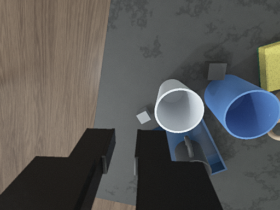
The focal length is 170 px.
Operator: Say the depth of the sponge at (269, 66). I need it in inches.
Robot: The depth is 13 inches.
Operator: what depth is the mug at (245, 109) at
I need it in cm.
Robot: Roughly 37 centimetres from the viewpoint.
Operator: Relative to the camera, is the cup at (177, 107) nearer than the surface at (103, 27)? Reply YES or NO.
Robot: YES.
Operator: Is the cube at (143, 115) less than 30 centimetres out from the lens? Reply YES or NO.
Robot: NO.
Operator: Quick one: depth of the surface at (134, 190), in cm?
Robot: Looks like 52 centimetres.
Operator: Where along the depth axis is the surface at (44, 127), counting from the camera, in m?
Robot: 1.45 metres from the camera.
